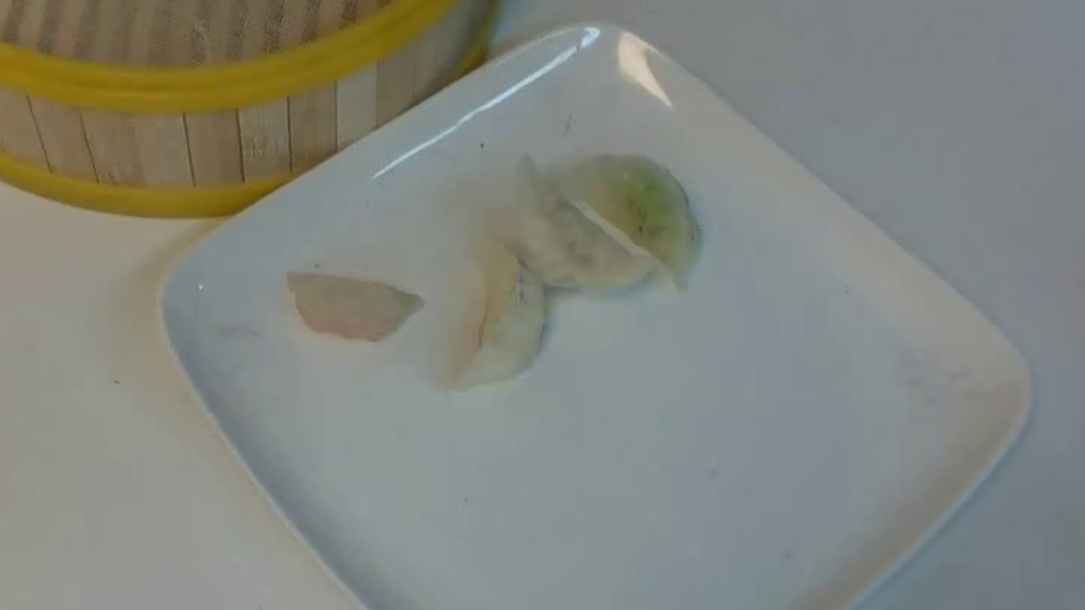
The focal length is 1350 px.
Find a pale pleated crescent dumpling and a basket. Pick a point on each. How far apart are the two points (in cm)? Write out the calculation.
Pale pleated crescent dumpling: at (354, 309), depth ≈ 48.9 cm
Basket: at (174, 137), depth ≈ 47.6 cm
Offset across the image ≈ 8.7 cm
Depth offset = 48.9 - 47.6 = 1.3 cm
Straight-line distance = √(offset across the image² + depth offset²) = √(8.7² + 1.3²) = 8.8 cm
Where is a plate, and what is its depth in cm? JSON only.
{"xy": [615, 519], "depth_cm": 45.3}
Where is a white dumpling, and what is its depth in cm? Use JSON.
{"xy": [574, 249], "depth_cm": 50.5}
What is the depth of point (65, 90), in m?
0.460
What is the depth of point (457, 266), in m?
0.502
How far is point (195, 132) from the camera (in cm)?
47.7
